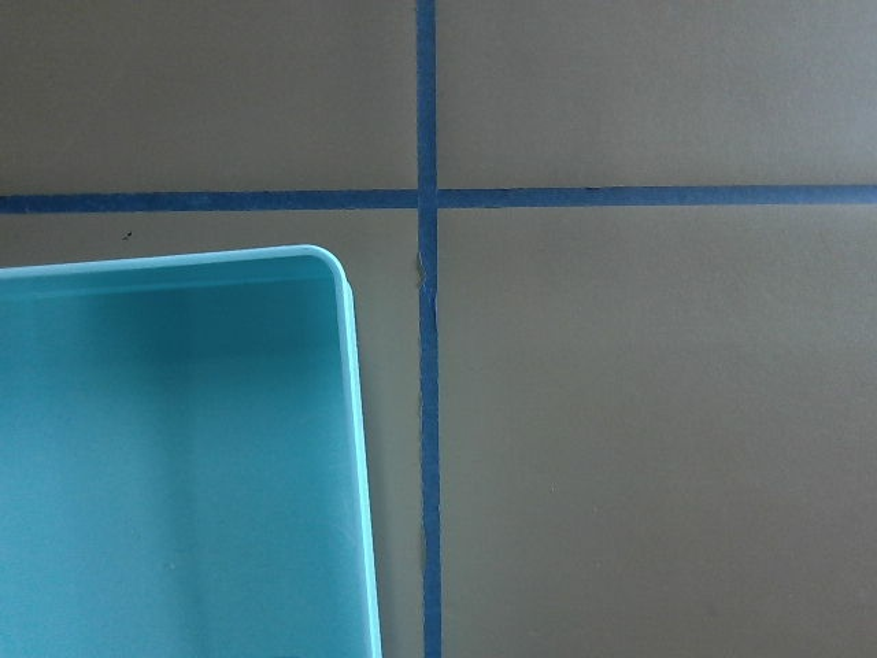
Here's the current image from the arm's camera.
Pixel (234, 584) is 0.0 cm above the work surface.
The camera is 34.9 cm above the work surface.
